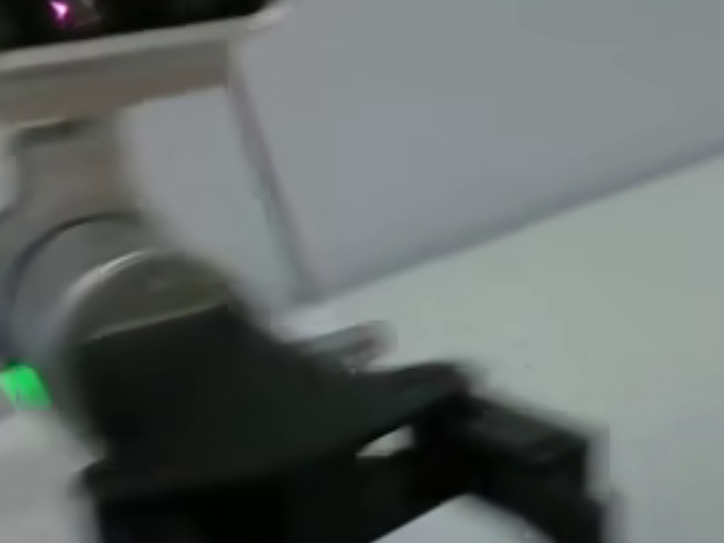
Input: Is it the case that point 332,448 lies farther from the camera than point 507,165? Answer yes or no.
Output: no
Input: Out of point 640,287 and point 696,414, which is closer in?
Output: point 696,414
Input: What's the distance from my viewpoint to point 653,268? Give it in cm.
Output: 76.6cm
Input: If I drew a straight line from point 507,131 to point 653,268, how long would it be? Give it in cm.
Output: 14.8cm
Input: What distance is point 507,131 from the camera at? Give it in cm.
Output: 87.8cm
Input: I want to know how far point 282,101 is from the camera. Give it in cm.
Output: 85.1cm
